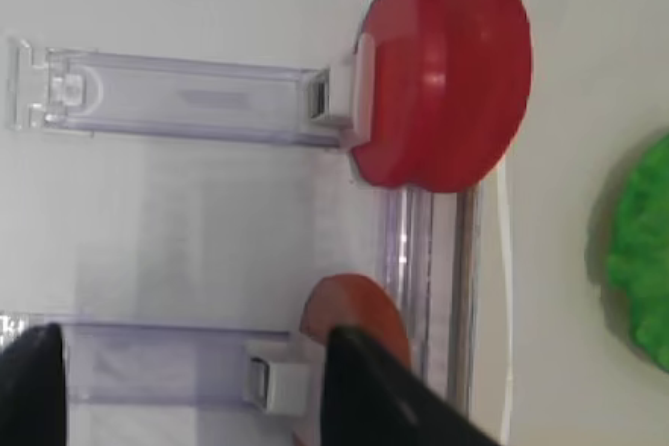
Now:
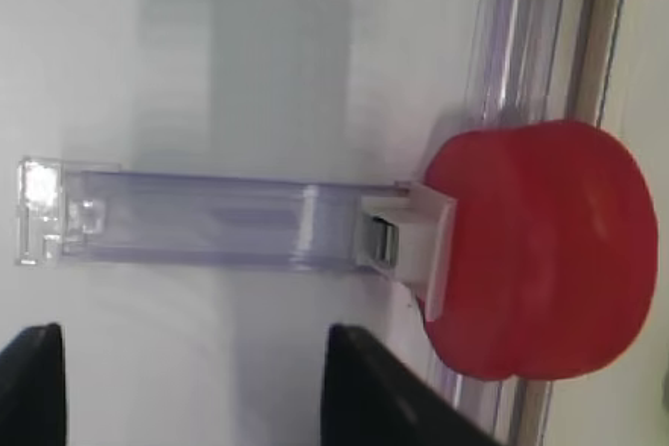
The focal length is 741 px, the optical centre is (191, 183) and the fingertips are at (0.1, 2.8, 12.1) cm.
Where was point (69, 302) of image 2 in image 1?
[53, 169]
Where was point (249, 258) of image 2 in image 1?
[210, 132]
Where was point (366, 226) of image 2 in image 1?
[307, 98]
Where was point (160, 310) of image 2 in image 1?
[133, 178]
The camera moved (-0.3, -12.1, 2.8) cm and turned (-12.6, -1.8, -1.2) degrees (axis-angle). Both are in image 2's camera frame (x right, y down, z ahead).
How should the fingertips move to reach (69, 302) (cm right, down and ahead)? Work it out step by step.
In image 1: (53, 169)
Lens distortion: small
Without the rotation = (53, 169) rotated by (12.6, 1.8, 1.2) degrees = (75, 0)
Parallax in y = 0 - 302 = -302 px
Pixels from centre = 0 - 183 = -183 px
Depth = (focal length * move down - pixels from centre * move ahead) / parallax = (741 * (-12.1) - (-183) * 2.8) / (-302) = (-8966.1 - (-512.4)) / (-302) = -8453.7 / (-302) = 28.0 cm
Right of the camera = (x - centre x) * depth / focal length = (69 - 191) * 28.0 / 741 = -4.6 cm
Down from the camera = (y - centre y) * depth / focal length = (302 - 183) * 28.0 / 741 = 4.5 cm
From the fingertips = (right, down, depth) - fingertips = (-4.6, 4.5, 28.0) - (0.1, 2.8, 12.1) = (-4.7, 1.7, 15.9) cm
Would closing now pinch that exact spot? no
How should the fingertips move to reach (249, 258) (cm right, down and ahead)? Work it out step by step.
In image 1: (210, 132)
Lens distortion: small
Without the rotation = (210, 132) rotated by (12.6, 1.8, 1.2) degrees = (238, -37)
Parallax in y = -37 - 258 = -295 px
Pixels from centre = -37 - 183 = -220 px
Depth = (focal length * move down - pixels from centre * move ahead) / parallax = (741 * (-12.1) - (-220) * 2.8) / (-295) = (-8966.1 - (-616)) / (-295) = -8350.1 / (-295) = 28.3 cm
Right of the camera = (x - centre x) * depth / focal length = (249 - 191) * 28.3 / 741 = 2.2 cm
Down from the camera = (y - centre y) * depth / focal length = (258 - 183) * 28.3 / 741 = 2.9 cm
From the fingertips = (right, down, depth) - fingertips = (2.2, 2.9, 28.3) - (0.1, 2.8, 12.1) = (2.1, 0.1, 16.2) cm
Would closing now pinch that exact spot? no
